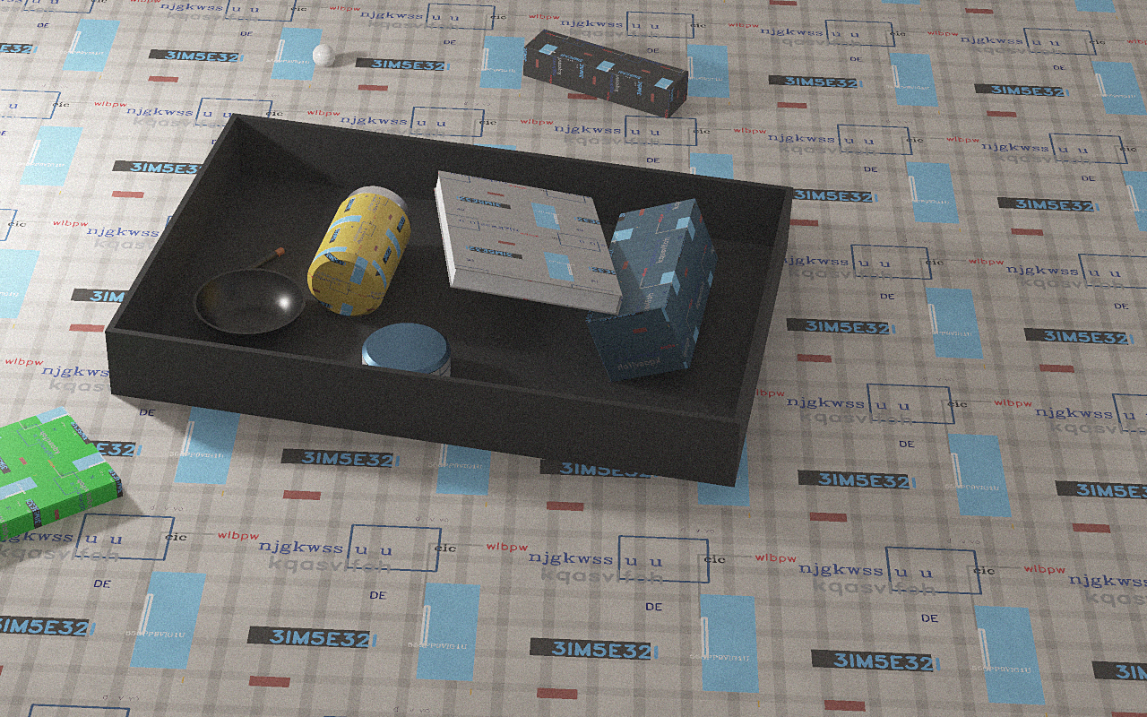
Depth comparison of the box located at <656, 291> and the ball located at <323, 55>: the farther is the ball.
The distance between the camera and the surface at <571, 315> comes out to 2.47 metres.
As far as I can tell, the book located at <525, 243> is 2.38 metres from the camera.
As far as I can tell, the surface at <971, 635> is 2.12 metres from the camera.
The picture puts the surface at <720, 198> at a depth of 2.55 metres.
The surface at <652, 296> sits 2.34 metres from the camera.
